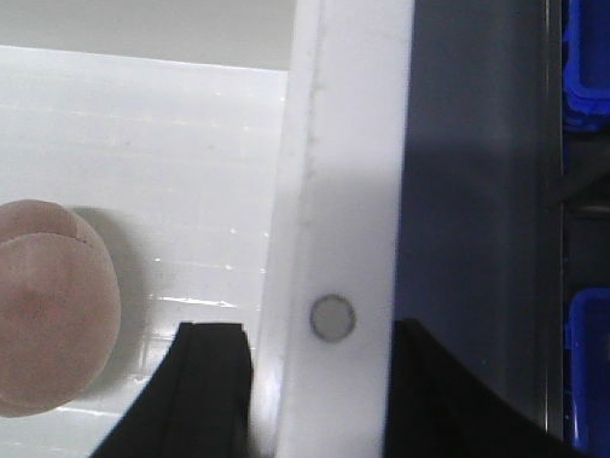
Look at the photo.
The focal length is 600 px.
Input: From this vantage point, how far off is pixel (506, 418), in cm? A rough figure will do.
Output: 8 cm.
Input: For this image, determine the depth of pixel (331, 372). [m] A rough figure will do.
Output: 0.07 m.
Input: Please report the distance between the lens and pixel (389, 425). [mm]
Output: 87 mm.
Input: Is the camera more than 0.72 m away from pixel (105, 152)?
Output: No.
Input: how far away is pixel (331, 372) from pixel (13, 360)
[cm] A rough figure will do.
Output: 29 cm.
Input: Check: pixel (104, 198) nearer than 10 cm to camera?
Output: No.
